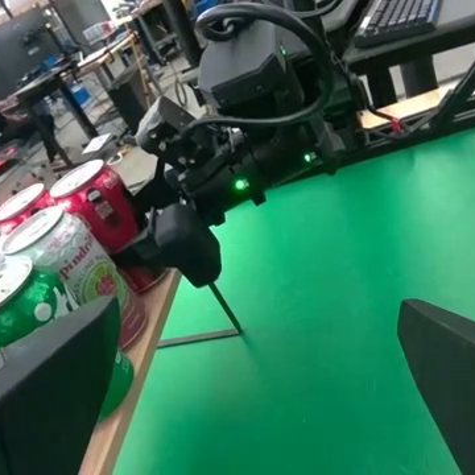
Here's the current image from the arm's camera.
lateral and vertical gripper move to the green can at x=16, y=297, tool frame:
13.0 cm to the left, 6.0 cm down.
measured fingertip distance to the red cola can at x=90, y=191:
28.2 cm.
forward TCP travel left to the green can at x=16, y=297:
12.6 cm.
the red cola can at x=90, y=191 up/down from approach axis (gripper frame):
2.8 cm down.
